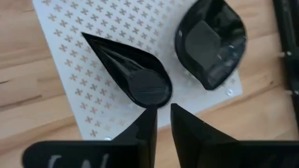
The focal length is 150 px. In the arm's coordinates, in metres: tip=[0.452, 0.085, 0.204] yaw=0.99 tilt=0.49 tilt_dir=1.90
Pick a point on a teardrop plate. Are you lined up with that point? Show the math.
Teardrop plate: at (135, 76)
Spot straight below the gripper: (144, 104)
Error right in the image ≈ -0.011 m
Error up in the image ≈ 0.029 m
Image right, in the arm's axes = (cos(yaw), sin(yaw)) = (cos(0.99), sin(0.99)) = (0.549, 0.836)
Image up, in the arm's axes = (-sin(yaw), cos(yaw)) = (-0.836, 0.549)
Move = error right × image right + error up × image up = -0.011 × (0.549, 0.836) + 0.029 × (-0.836, 0.549) = (-0.030, 0.007) m
Goal = tip + move = (0.452, 0.085) + (-0.030, 0.007) = (0.422, 0.092) m
Length of the move = √((-0.030)² + 0.007²) = 0.031 m
Lined up (within 0.02 m)? 0.031 ≥ 0.02, so no
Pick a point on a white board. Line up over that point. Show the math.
White board: at (70, 70)
Spot straight below the gripper: (144, 104)
Error right in the image ≈ -0.075 m
Error up in the image ≈ 0.037 m
Image right, in the arm's axes = (cos(yaw), sin(yaw)) = (cos(0.99), sin(0.99)) = (0.549, 0.836)
Image up, in the arm's axes = (-sin(yaw), cos(yaw)) = (-0.836, 0.549)
Move = error right × image right + error up × image up = -0.075 × (0.549, 0.836) + 0.037 × (-0.836, 0.549) = (-0.072, -0.042) m
Goal = tip + move = (0.452, 0.085) + (-0.072, -0.042) = (0.380, 0.043) m
Length of the move = √((-0.072)² + (-0.042)²) = 0.083 m
Already lined up (within 0.02 m)? 0.083 ≥ 0.02, so no
